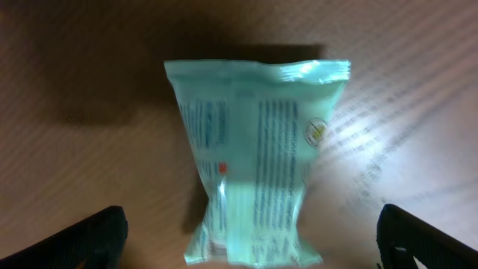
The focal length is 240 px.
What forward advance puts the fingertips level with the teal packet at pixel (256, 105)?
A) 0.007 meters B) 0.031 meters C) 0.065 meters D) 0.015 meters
B)
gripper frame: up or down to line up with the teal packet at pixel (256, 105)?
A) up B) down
A)
